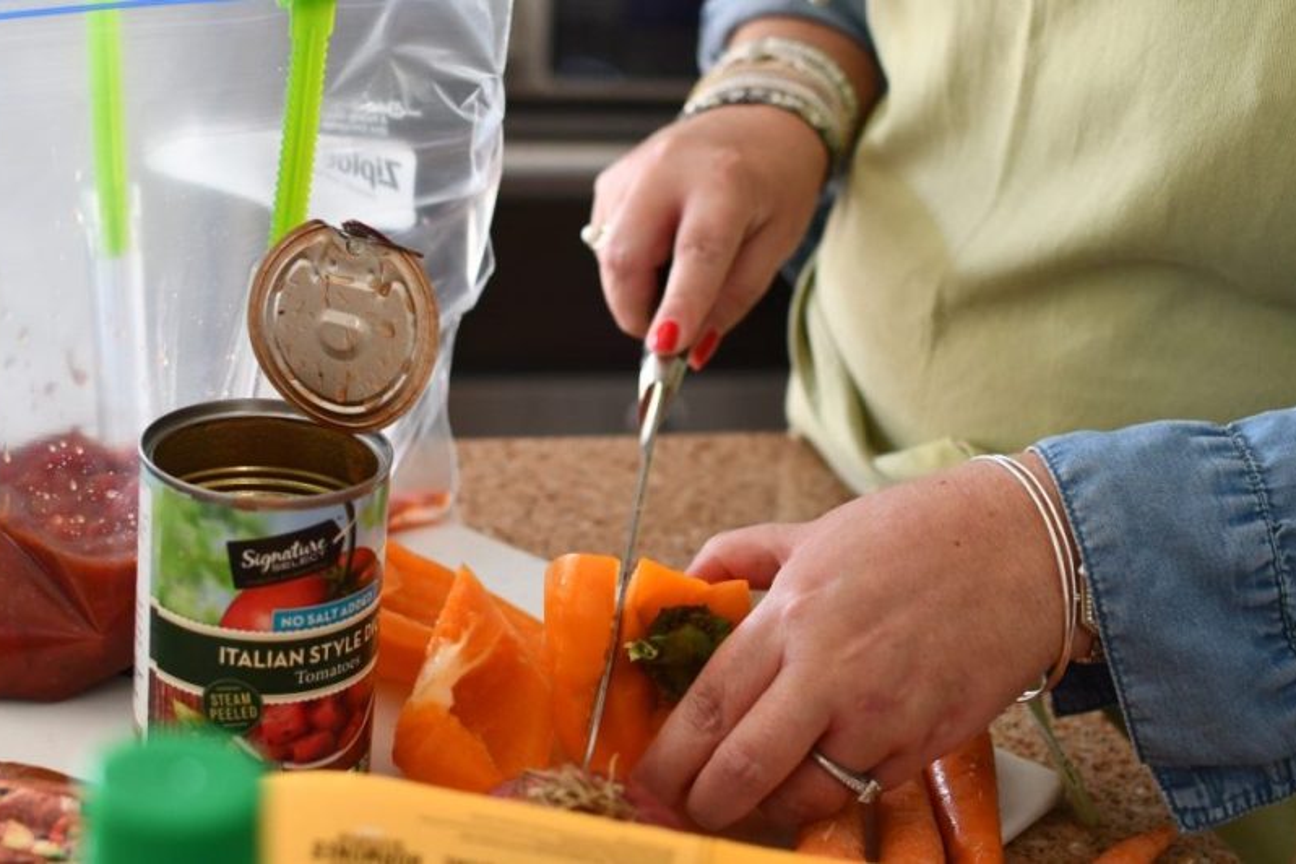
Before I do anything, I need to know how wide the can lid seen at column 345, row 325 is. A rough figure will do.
7 centimetres

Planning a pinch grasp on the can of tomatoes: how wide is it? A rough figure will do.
7 centimetres

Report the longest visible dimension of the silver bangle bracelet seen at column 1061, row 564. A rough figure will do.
7 centimetres

